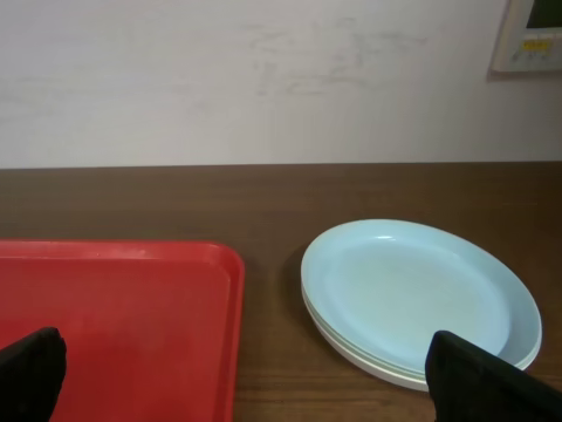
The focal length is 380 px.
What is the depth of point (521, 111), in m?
0.582
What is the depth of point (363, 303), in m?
0.335
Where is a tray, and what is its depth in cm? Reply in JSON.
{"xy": [138, 299], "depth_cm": 35.5}
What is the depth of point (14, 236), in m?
0.459
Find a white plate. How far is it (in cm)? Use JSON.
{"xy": [402, 281], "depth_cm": 35.5}
